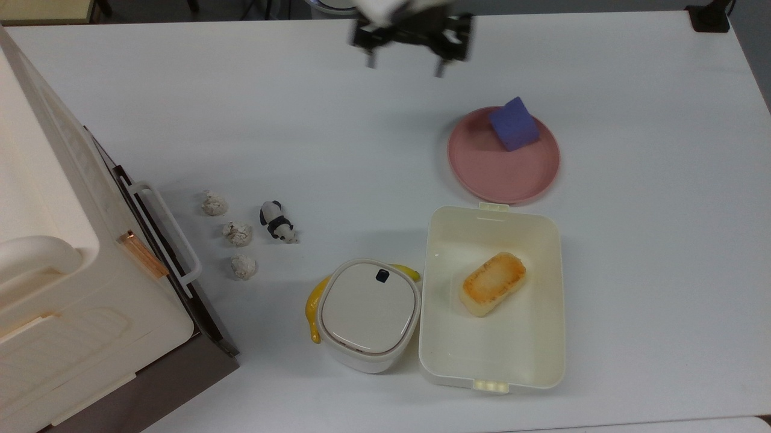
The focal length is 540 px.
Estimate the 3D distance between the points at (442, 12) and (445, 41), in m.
0.09
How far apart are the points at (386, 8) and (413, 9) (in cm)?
6.1
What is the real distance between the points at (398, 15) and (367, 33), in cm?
9.8
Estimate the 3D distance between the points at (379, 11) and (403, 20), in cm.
7.6
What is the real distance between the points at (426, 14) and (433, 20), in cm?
1.7
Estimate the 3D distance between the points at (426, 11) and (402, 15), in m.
0.03
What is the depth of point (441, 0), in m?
0.57
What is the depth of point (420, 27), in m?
0.60
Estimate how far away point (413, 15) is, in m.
0.58
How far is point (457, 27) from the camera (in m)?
0.64
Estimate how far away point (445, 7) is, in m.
0.59
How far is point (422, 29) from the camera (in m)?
0.60
